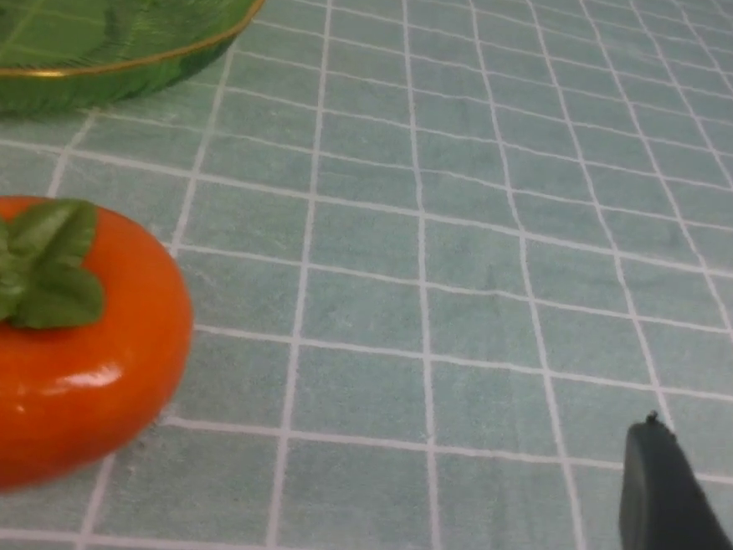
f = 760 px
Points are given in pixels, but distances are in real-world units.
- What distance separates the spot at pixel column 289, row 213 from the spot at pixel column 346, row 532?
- approximately 14.4 centimetres
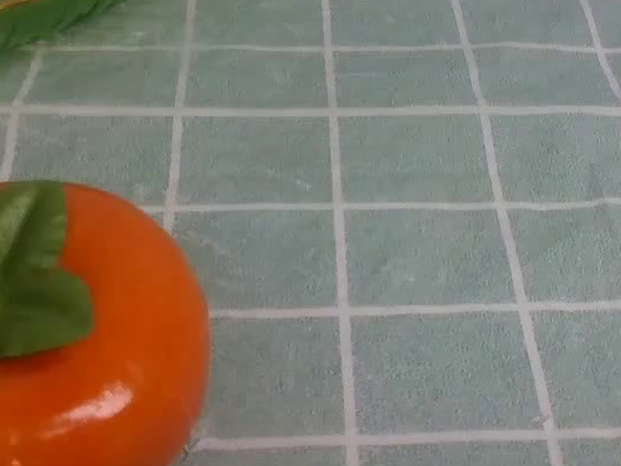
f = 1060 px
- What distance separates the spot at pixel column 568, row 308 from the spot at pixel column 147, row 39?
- approximately 17.2 centimetres
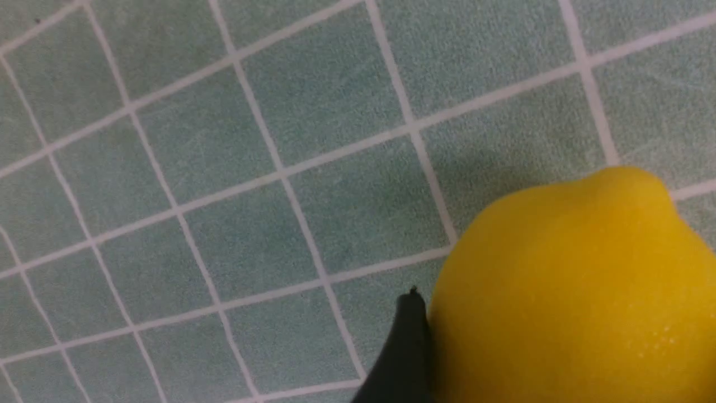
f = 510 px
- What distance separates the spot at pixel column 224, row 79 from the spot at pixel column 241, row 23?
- approximately 1.9 centimetres
